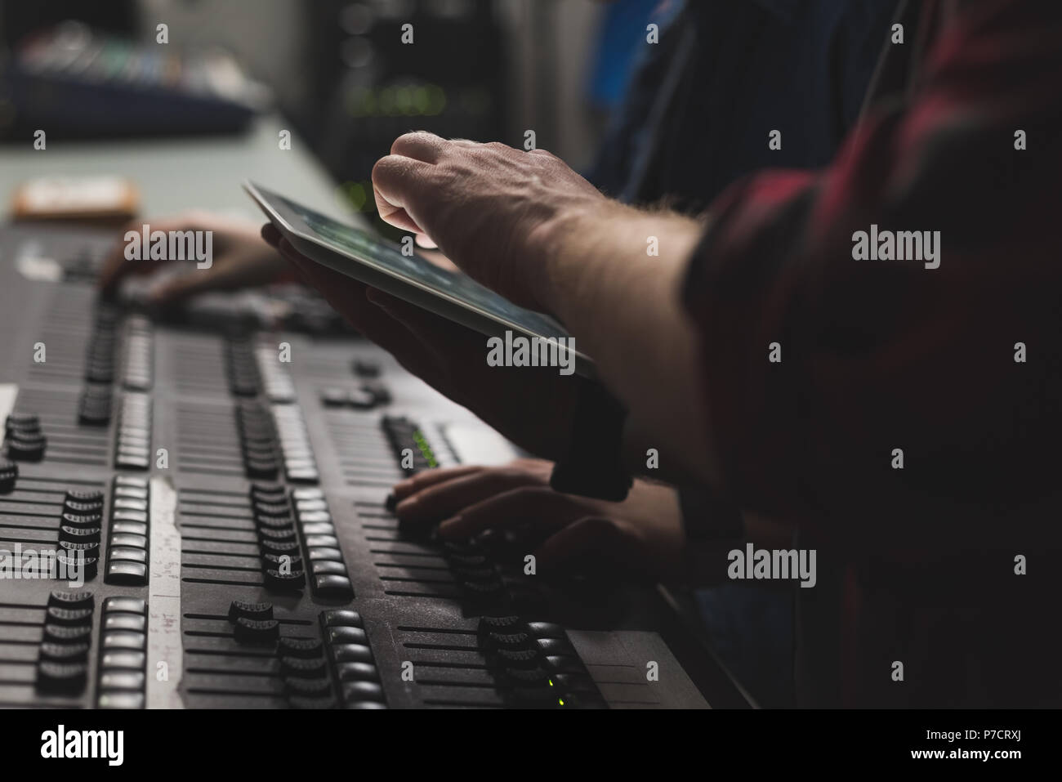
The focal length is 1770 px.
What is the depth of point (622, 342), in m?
0.70
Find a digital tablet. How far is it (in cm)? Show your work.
Pixel: (412, 278)
Edge pixels: (243, 185), (591, 360)
Apparent size = sqrt((591 - 243)^2 + (360 - 185)^2) = 390 px
True size ≈ 18.6 cm
Distance = focal length * true size / apparent size = 1770 * 18.6 / 390 = 84.4 cm
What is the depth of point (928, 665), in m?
0.79
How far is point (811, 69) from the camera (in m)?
1.18
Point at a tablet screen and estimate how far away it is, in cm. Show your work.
Pixel: (421, 270)
Edge pixels: (269, 195), (562, 336)
Apparent size = sqrt((562 - 269)^2 + (336 - 195)^2) = 325 px
True size ≈ 16.4 cm
Distance = focal length * true size / apparent size = 1770 * 16.4 / 325 = 89.3 cm
